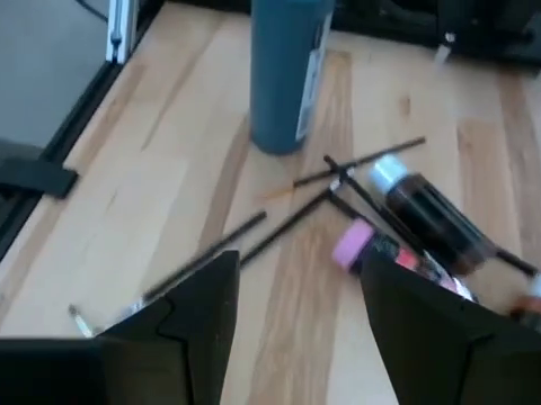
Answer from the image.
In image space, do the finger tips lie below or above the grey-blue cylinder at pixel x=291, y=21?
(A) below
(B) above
(A)
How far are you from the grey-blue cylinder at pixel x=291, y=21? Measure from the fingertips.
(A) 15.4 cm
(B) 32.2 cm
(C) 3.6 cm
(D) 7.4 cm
(A)
